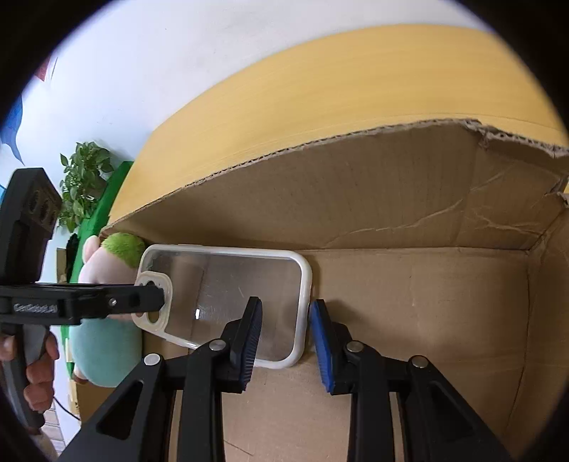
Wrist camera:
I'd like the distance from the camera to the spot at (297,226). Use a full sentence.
In this image, the depth of the spot at (297,226) is roughly 0.142 m.
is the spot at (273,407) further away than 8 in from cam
nope
